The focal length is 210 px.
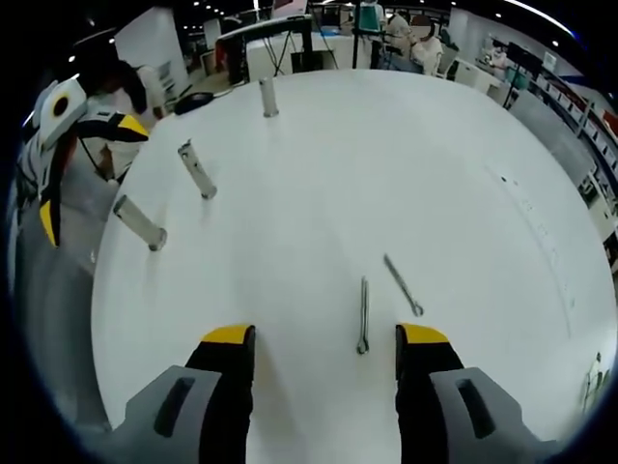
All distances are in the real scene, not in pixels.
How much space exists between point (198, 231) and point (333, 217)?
0.408ft

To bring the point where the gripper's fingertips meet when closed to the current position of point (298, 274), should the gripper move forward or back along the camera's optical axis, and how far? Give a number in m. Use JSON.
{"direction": "forward", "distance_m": 0.019}

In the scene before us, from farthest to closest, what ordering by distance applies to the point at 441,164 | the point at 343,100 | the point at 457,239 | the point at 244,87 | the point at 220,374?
the point at 244,87 → the point at 343,100 → the point at 441,164 → the point at 457,239 → the point at 220,374

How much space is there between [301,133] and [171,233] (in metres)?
0.19

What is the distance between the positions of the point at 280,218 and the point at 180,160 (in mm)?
202

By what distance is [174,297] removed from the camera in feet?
0.44

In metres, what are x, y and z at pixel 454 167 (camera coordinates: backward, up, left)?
(-0.203, 0.085, -0.167)

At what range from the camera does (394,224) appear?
163mm

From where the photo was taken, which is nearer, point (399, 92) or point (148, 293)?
point (148, 293)

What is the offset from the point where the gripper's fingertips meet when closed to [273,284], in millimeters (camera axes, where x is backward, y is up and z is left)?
(-16, 28, 36)

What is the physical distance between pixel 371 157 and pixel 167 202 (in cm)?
24.0

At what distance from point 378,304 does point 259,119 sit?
0.30 meters

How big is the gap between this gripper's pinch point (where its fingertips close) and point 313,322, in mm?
9

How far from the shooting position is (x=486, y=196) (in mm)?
180

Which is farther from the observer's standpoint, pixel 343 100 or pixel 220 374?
pixel 343 100

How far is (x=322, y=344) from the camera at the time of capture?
0.392ft

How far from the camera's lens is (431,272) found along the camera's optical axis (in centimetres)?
14.1

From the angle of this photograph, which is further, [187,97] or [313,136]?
[187,97]

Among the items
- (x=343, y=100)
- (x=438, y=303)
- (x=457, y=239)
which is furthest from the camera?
(x=343, y=100)

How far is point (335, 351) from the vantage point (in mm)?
117

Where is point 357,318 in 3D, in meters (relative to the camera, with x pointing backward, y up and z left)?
(-0.127, -0.054, -0.026)

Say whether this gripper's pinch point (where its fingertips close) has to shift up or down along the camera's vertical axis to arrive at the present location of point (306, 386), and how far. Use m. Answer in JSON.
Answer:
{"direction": "down", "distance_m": 0.033}

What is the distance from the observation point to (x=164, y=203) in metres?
0.19

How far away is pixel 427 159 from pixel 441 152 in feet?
0.13

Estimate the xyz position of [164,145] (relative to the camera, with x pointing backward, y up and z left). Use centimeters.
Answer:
(-26.8, 16.7, 28.3)

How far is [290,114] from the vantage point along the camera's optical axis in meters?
0.27

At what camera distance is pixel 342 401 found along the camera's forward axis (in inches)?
3.88
